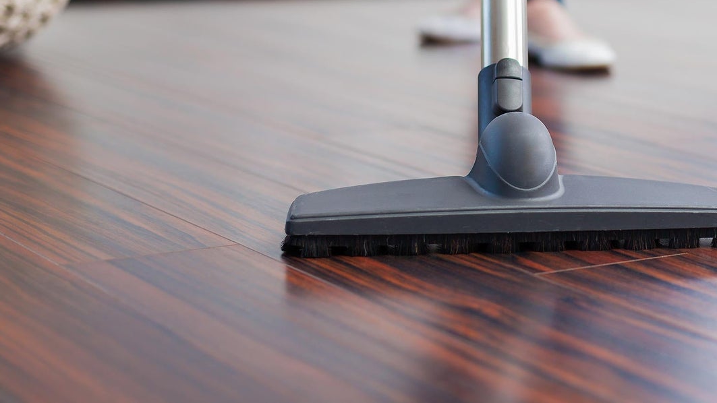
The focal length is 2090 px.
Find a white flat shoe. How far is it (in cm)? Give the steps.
Pixel: (572, 54)
Endpoints: (529, 51), (616, 56)
Apparent size = √((616 - 529)² + (56 - 51)²) = 87 px
True size ≈ 9.3 cm
Depth = focal length × true size / apparent size = 2090 × 9.3 / 87 = 223.4 cm
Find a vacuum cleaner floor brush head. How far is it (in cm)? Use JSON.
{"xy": [512, 220], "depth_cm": 148.1}
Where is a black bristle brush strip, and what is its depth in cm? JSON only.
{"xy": [511, 240], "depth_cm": 149.0}
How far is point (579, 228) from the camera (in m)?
1.49
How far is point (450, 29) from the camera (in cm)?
242.3
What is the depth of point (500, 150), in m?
1.49
